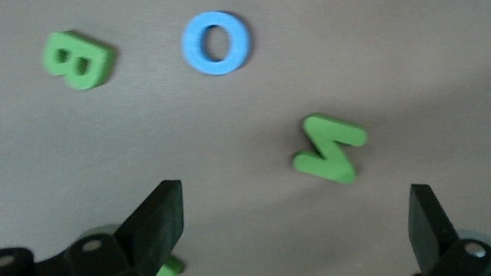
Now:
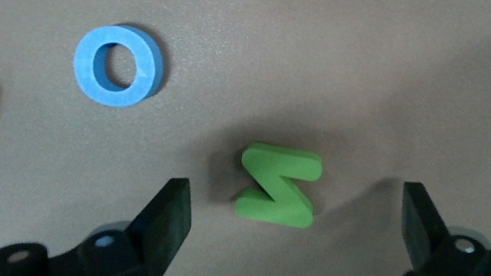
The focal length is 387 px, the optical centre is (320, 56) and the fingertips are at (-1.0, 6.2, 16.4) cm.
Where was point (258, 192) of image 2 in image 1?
[314, 152]
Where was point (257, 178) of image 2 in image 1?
[315, 140]
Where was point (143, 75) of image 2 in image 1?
[236, 52]
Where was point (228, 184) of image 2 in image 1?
[292, 143]
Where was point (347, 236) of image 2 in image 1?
[379, 195]
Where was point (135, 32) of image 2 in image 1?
[233, 18]
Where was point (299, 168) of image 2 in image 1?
[348, 136]
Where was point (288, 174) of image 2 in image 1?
[339, 139]
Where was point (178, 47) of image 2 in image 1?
[263, 33]
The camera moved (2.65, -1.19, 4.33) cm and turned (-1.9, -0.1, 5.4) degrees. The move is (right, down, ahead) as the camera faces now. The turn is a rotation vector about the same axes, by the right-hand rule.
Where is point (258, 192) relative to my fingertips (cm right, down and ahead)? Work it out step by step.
In image 1: (314, 152)
Lens distortion: small
With the camera's turn undone = (314, 152) rotated by (1.9, 0.1, -5.4) degrees = (323, 139)
Parallax in x = 323 - 258 = 65 px
Pixels from centre = 323 - 320 = 3 px
Depth = (focal length × move right - pixels from centre × move ahead) / parallax = (387 × 2.65 - 3 × 4.33) / 65 = (1025.55 - 12.99) / 65 = 1012.56 / 65 = 15.6 cm
Right of the camera = (x - centre x) × depth / focal length = (258 - 320) × 15.6 / 387 = -2.5 cm
Down from the camera = (y - centre y) × depth / focal length = (192 - 56) × 15.6 / 387 = 5.5 cm
From the fingertips = (right, down, depth) - fingertips = (-2.5, 5.5, 15.6) - (-1.0, 6.2, 16.4) = (-1.5, -0.7, -0.8) cm
Would closing now pinch that exact spot? yes
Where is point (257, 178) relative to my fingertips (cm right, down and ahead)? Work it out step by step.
In image 1: (315, 140)
Lens distortion: small
With the camera's turn undone = (315, 140) rotated by (1.9, 0.1, -5.4) degrees = (323, 127)
Parallax in x = 323 - 257 = 66 px
Pixels from centre = 323 - 320 = 3 px
Depth = (focal length × move right - pixels from centre × move ahead) / parallax = (387 × 2.65 - 3 × 4.33) / 66 = (1025.55 - 12.99) / 66 = 1012.56 / 66 = 15.3 cm
Right of the camera = (x - centre x) × depth / focal length = (257 - 320) × 15.3 / 387 = -2.5 cm
Down from the camera = (y - centre y) × depth / focal length = (178 - 56) × 15.3 / 387 = 4.8 cm
From the fingertips = (right, down, depth) - fingertips = (-2.5, 4.8, 15.3) - (-1.0, 6.2, 16.4) = (-1.5, -1.4, -1.1) cm
Would closing now pinch that exact spot? maybe
